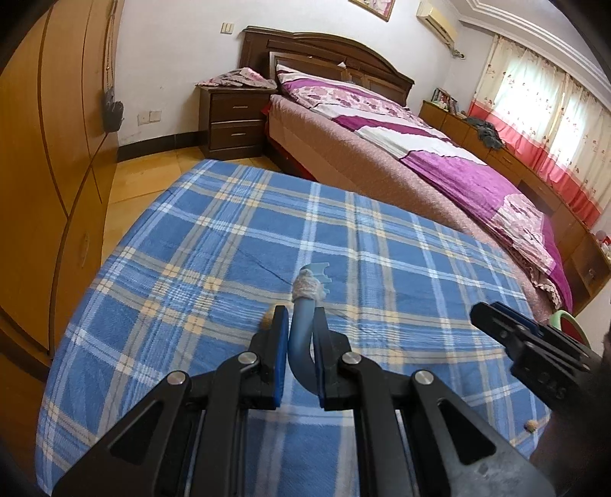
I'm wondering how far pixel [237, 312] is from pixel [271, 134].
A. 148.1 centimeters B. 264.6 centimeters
A
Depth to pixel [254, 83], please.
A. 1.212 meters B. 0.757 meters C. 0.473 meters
A
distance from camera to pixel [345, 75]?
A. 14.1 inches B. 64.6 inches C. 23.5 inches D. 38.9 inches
B
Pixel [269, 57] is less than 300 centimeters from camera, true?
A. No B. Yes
B
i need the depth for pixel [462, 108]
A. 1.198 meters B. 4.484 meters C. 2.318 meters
C
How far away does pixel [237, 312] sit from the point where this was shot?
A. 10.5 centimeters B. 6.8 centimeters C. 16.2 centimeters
C
